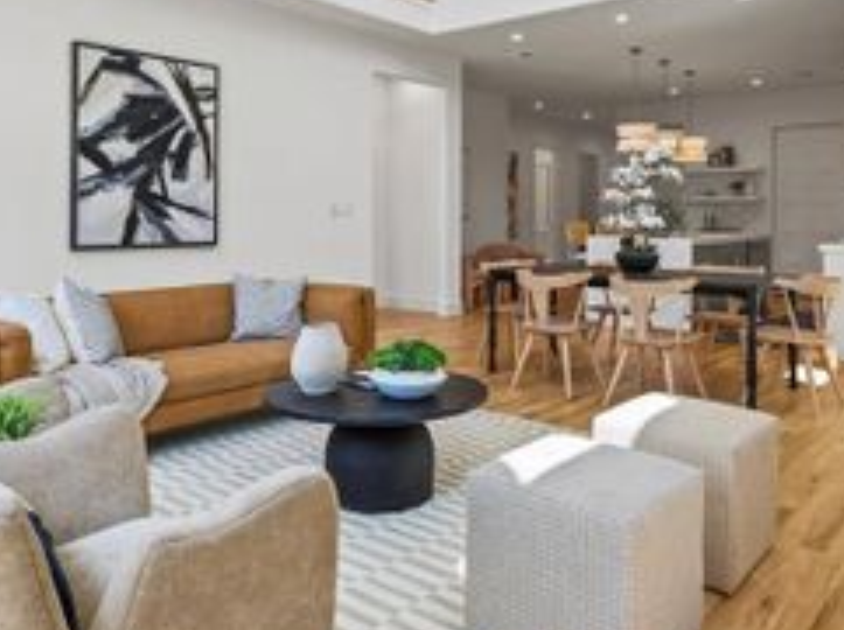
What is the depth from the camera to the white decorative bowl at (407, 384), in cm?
283.6
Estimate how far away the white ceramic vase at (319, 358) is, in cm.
293.9
